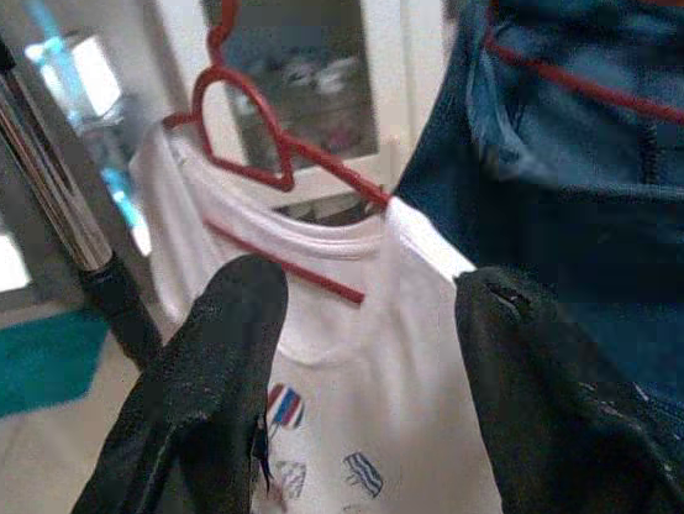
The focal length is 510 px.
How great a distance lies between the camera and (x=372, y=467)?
37.1 centimetres

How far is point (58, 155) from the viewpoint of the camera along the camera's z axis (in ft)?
0.91

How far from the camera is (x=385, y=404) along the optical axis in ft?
1.07

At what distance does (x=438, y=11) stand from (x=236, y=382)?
0.83 metres

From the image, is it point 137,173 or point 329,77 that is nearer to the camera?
point 137,173

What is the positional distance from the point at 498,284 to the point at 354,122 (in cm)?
87.1

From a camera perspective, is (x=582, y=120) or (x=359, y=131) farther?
(x=359, y=131)

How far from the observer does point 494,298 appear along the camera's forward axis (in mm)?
80

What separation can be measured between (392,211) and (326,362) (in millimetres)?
137

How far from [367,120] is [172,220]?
0.60 metres

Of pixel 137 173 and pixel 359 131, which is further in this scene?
pixel 359 131

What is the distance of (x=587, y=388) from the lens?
6.5 centimetres

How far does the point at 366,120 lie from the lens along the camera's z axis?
0.90 meters

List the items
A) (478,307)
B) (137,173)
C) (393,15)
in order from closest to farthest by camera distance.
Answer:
(478,307), (137,173), (393,15)

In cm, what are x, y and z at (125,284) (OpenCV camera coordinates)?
(-14.1, 1.8, 32.4)

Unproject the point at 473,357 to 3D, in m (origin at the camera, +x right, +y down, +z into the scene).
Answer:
(0.023, 0.018, 0.089)

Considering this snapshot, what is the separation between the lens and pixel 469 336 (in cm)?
8.9

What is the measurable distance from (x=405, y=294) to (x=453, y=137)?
119mm

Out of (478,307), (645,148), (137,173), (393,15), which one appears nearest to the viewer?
(478,307)

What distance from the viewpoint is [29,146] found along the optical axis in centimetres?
26.4

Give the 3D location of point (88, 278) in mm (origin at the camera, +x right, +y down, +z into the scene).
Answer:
(-159, 14, 311)

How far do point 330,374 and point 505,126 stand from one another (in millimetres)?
195

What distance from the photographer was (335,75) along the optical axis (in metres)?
0.89
